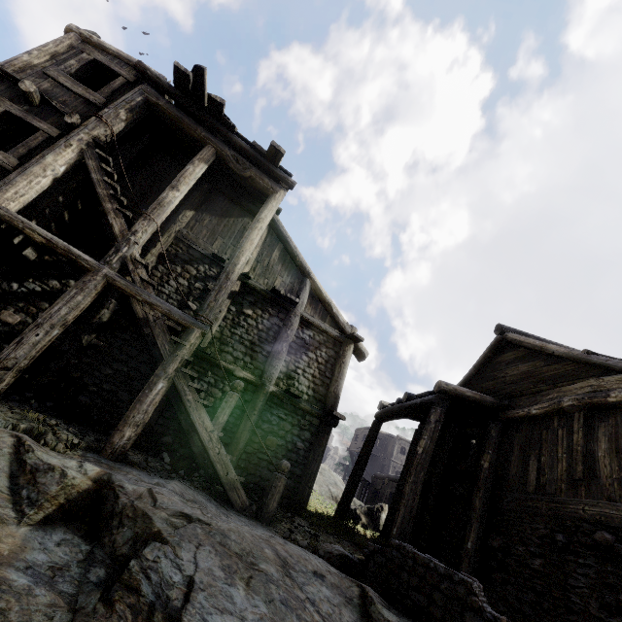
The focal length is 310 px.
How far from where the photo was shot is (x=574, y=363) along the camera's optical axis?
27.8ft

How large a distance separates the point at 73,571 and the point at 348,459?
5761cm

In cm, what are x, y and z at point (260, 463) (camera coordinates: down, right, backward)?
(446, -147, -911)

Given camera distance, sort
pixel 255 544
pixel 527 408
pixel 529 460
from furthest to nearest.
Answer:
pixel 527 408
pixel 529 460
pixel 255 544

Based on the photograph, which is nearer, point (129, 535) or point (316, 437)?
point (129, 535)

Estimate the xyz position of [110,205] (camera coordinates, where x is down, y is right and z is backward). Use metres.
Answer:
(-2.47, -4.70, -7.29)

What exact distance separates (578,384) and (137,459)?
1080 centimetres

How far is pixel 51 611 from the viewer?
130 inches

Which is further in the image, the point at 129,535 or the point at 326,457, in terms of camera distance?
the point at 326,457

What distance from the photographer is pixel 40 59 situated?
7727mm

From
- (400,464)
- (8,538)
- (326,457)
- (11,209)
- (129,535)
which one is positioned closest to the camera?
(8,538)

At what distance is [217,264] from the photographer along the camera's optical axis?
10391 mm

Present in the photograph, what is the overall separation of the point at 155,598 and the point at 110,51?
12261 mm

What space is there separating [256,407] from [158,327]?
390 cm

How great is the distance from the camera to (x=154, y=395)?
6.45 meters

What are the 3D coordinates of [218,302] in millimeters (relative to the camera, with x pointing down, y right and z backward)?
(-204, -2293, -7684)

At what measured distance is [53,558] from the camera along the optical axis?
3.74 m

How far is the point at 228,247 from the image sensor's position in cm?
1078

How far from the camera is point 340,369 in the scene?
36.4ft

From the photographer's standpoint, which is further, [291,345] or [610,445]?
[291,345]

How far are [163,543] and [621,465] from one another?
8.47m

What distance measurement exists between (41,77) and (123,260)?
17.1 ft

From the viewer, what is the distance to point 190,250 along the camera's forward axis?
10125 mm
